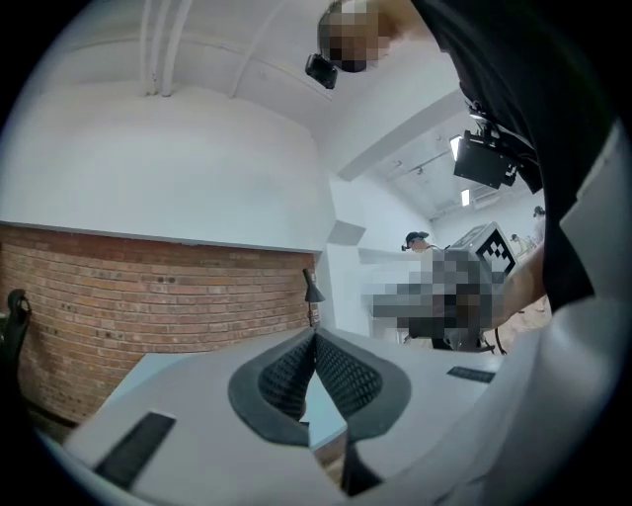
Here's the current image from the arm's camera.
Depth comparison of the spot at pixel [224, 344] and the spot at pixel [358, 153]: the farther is the spot at pixel [358, 153].
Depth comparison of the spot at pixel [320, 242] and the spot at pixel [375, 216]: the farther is the spot at pixel [375, 216].
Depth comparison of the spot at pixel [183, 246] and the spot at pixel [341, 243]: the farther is the spot at pixel [341, 243].
